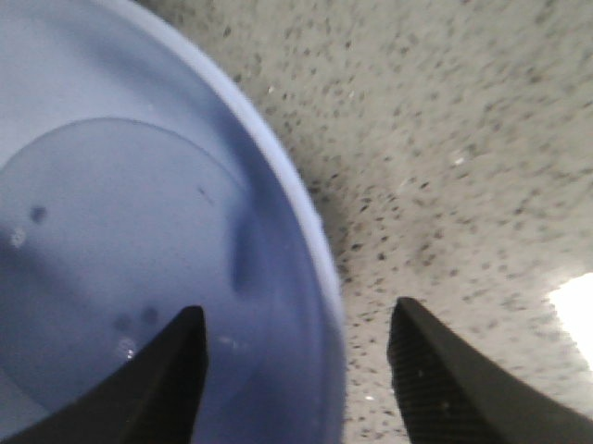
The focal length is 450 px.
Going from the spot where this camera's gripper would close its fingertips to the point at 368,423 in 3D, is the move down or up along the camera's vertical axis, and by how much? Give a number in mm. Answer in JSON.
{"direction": "down", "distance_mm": 39}

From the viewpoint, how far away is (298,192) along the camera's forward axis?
0.14 m

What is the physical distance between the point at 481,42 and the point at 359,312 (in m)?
0.09

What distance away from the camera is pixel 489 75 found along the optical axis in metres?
0.14

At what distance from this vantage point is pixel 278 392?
14.3cm

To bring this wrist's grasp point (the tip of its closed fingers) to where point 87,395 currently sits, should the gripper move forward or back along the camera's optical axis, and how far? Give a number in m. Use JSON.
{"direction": "back", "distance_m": 0.042}

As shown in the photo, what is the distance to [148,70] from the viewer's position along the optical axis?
0.437 feet

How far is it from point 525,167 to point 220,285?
103 mm

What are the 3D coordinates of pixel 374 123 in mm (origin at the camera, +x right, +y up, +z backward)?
(24, 29, -147)

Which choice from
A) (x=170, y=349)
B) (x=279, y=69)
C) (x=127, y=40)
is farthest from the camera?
(x=279, y=69)

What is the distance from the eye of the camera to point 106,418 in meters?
0.07

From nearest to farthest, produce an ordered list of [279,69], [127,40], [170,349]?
[170,349]
[127,40]
[279,69]

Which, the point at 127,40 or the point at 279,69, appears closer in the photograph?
the point at 127,40

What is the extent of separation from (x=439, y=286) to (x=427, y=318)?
0.163ft

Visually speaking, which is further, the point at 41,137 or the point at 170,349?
the point at 41,137

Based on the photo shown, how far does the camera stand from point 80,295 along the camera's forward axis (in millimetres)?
154

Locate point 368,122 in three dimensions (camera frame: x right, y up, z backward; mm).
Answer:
(22, 29, -148)

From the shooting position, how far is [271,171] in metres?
0.14

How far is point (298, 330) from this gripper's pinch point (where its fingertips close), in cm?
2.5

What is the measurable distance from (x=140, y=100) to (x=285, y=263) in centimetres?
6.7

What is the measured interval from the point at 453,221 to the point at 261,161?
6.4 centimetres

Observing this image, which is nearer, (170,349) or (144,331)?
(170,349)

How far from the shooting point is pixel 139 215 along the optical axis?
15.1cm

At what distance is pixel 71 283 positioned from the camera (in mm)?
154

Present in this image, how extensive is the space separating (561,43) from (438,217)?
6.4 cm

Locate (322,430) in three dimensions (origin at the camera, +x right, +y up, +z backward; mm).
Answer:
(7, -66, -137)

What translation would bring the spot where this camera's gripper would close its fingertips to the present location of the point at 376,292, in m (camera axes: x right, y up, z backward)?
(0.025, 0.005, -0.033)
